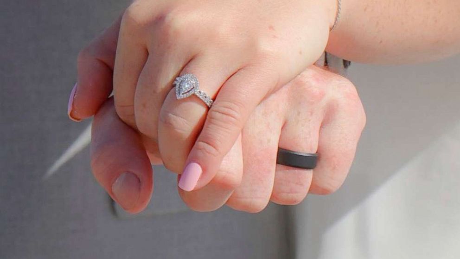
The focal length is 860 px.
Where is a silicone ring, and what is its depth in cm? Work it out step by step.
Pixel: (296, 158)
Edge pixels: (277, 156), (316, 162)
Apparent span = sqrt((316 - 277)^2 + (162 - 156)^2) = 39 px
True span: about 2.1 cm
Distance = focal length * true span / apparent span = 860 * 2.1 / 39 = 46.3 cm
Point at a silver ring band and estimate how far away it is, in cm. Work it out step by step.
Pixel: (190, 88)
Edge pixels: (175, 79), (213, 102)
Apparent span = sqrt((213 - 175)^2 + (102 - 79)^2) = 44 px
True span: about 2.1 cm
Distance = focal length * true span / apparent span = 860 * 2.1 / 44 = 41.0 cm
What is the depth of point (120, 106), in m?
0.450
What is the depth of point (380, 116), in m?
0.610
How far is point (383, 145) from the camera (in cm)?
61.4
